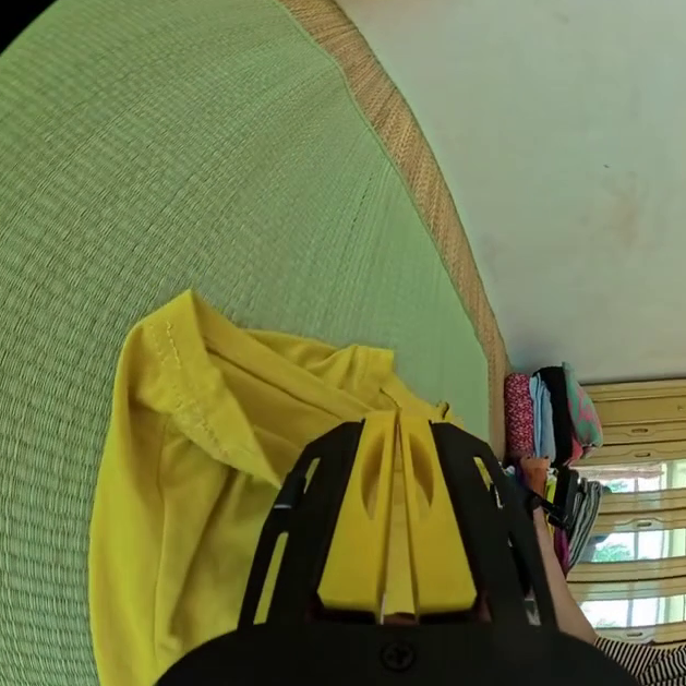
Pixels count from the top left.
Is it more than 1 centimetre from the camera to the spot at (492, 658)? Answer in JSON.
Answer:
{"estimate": true}
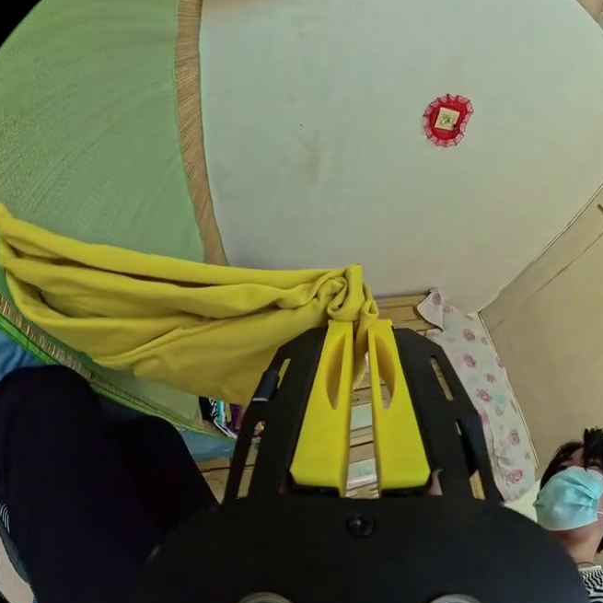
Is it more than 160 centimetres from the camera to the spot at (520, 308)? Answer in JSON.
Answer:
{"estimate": true}
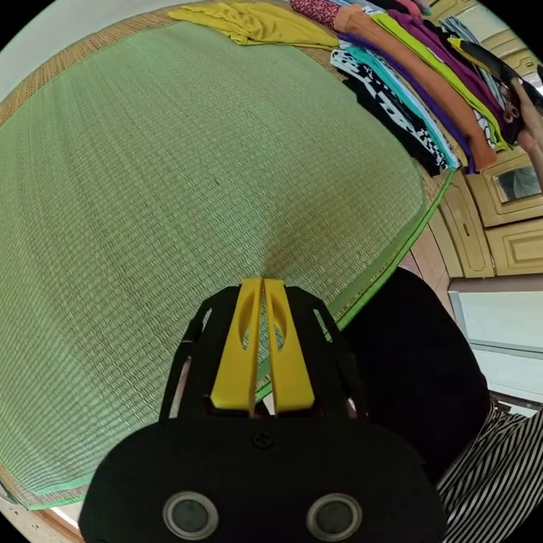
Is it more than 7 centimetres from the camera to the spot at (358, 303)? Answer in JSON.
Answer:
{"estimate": true}
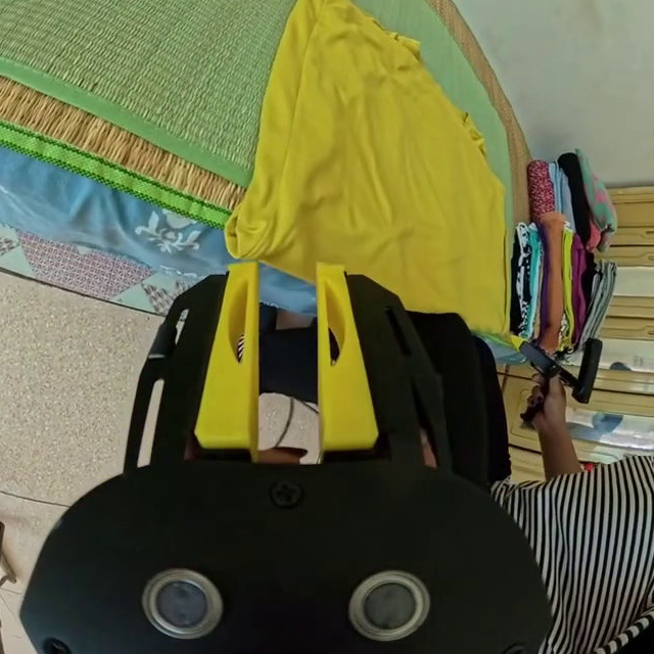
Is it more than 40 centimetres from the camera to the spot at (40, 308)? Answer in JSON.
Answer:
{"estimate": true}
